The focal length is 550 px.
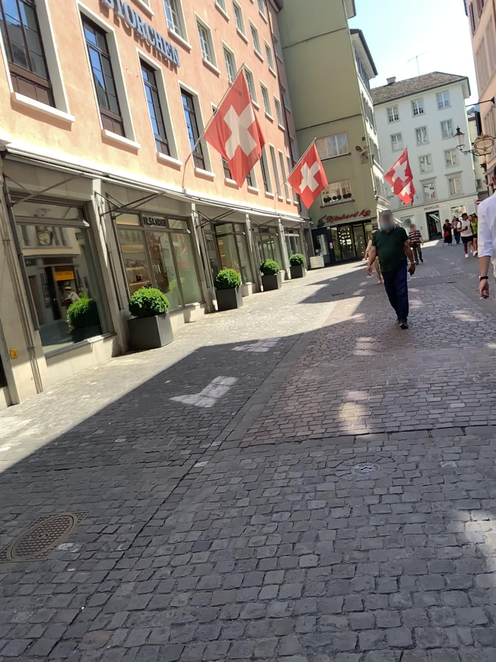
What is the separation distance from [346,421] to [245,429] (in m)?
0.82

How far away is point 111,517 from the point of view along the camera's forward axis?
3246mm

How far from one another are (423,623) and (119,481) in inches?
94.7

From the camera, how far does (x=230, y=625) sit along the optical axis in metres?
2.08

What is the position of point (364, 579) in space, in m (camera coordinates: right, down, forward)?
(0.46, 0.99, 2.19)

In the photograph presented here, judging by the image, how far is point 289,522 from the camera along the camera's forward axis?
2.78 metres

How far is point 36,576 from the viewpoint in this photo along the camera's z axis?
9.00 feet

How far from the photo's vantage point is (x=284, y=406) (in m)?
4.88

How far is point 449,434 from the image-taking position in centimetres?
352

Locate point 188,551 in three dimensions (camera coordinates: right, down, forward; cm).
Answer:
(-29, 108, 270)

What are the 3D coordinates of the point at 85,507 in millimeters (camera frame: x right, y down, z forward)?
(-1023, 1110, 3453)

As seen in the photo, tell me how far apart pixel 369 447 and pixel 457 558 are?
4.45ft

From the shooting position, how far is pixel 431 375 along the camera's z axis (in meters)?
4.86

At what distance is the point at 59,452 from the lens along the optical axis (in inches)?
181

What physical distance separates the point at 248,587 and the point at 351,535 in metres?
0.54

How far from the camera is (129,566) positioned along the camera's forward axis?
2668 mm
